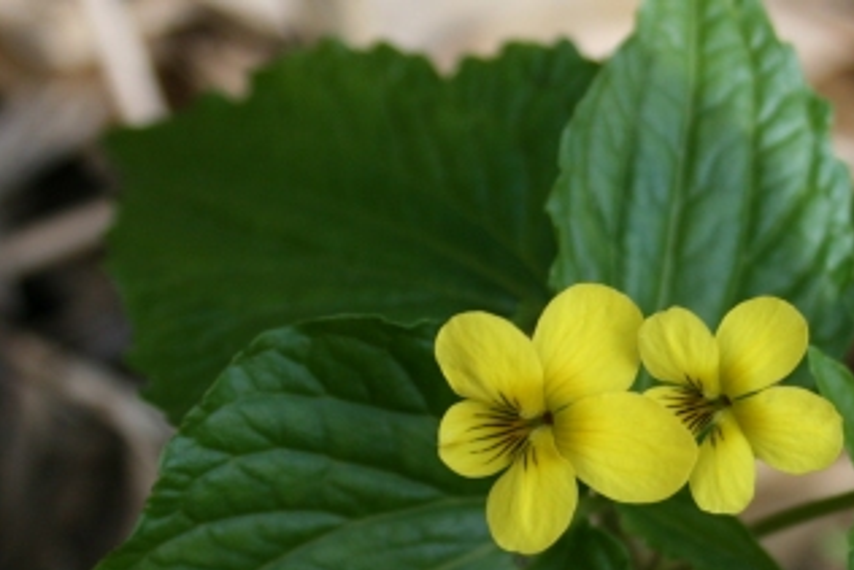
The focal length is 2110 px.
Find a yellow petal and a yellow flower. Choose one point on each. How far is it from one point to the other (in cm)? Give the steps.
Yellow petal: at (625, 447), depth ≈ 14.4 cm
Yellow flower: at (555, 414), depth ≈ 14.9 cm
Gap in the image plane ≈ 0.5 cm
Depth gap = 14.9 - 14.4 = 0.5 cm
Straight-line distance = √(gap in the image plane² + depth gap²) = √(0.5² + 0.5²) = 0.7 cm
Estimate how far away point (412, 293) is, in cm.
18.6
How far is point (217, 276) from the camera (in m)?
0.192
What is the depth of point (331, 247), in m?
0.194
